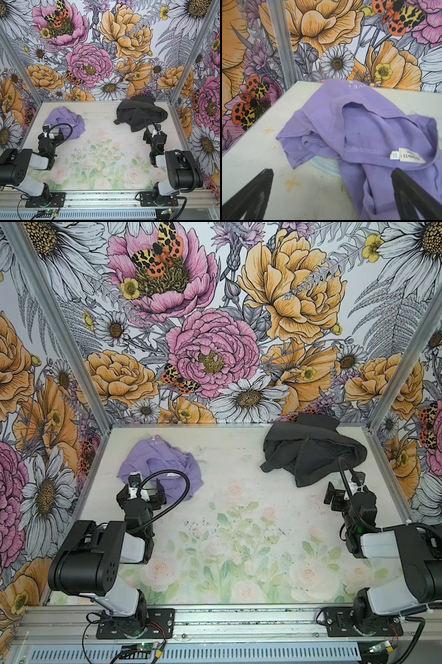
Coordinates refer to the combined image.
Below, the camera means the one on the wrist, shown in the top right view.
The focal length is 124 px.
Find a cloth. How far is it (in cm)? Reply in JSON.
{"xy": [370, 129], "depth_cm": 19.0}
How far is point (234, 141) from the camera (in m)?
0.317
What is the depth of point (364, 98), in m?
0.212
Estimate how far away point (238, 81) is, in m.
0.309
